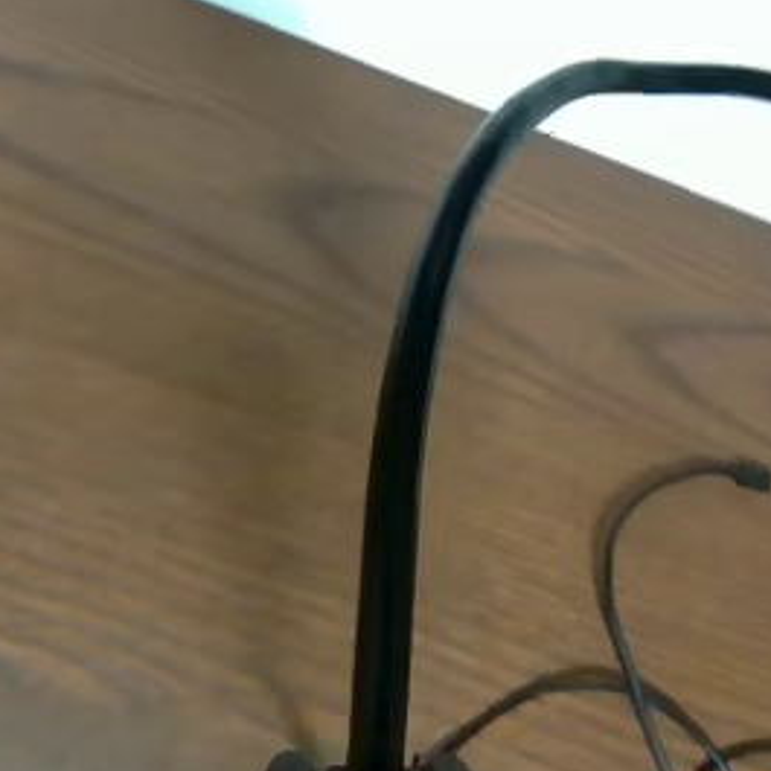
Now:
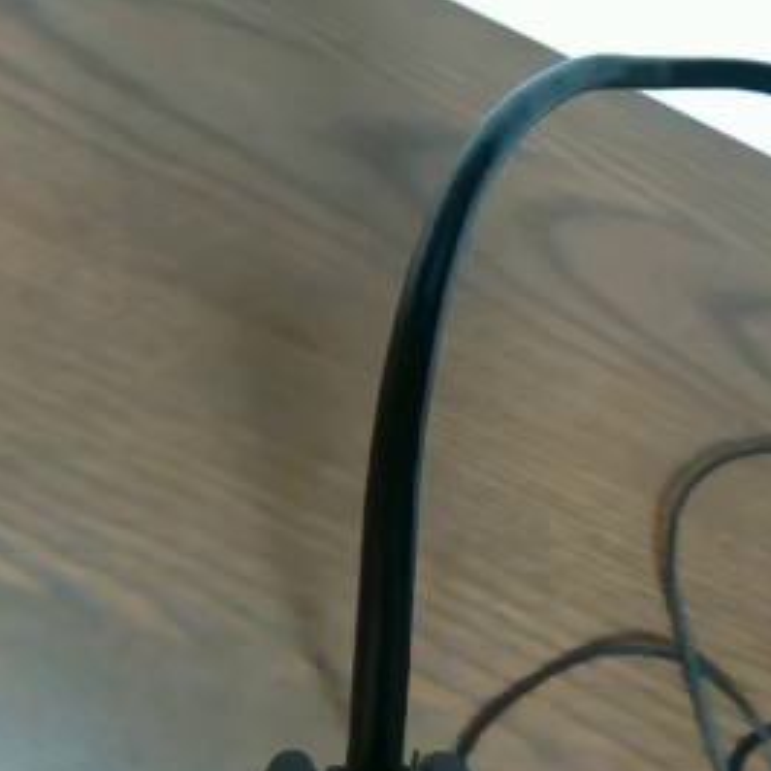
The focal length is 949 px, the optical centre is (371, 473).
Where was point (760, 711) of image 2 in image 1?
[711, 733]
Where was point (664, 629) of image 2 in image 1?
[610, 660]
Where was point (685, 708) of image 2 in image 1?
[635, 737]
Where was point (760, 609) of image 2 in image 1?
[702, 630]
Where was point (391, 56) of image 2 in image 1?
[296, 118]
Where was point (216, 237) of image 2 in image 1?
[134, 306]
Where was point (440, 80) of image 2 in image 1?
[347, 137]
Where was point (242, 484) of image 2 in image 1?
[174, 548]
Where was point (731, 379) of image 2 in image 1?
[655, 405]
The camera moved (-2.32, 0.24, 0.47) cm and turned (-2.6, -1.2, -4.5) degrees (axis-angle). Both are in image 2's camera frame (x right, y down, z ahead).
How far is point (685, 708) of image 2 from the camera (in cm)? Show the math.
Match in image 1: (635, 737)
Lens distortion: small
With the camera's turn undone = (635, 737) rotated by (2.6, 1.2, 4.5) degrees = (633, 713)
Disparity in x = 633 - 685 = -52 px
Pixels from centre = 633 - 371 = 262 px
Depth = (focal length * move right - pixels from centre * move ahead) / disparity = (949 * (-2.32) - 262 * 0.47) / (-52) = (-2201.68 - 123.14) / (-52) = -2324.82 / (-52) = 44.7 cm
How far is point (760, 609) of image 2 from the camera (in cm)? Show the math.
Match in image 1: (702, 630)
Lens distortion: small
With the camera's turn undone = (702, 630) rotated by (2.6, 1.2, 4.5) degrees = (710, 613)
Disparity in x = 710 - 760 = -50 px
Pixels from centre = 710 - 371 = 339 px
Depth = (focal length * move right - pixels from centre * move ahead) / disparity = (949 * (-2.32) - 339 * 0.47) / (-50) = (-2201.68 - 159.33) / (-50) = -2361.01 / (-50) = 47.2 cm
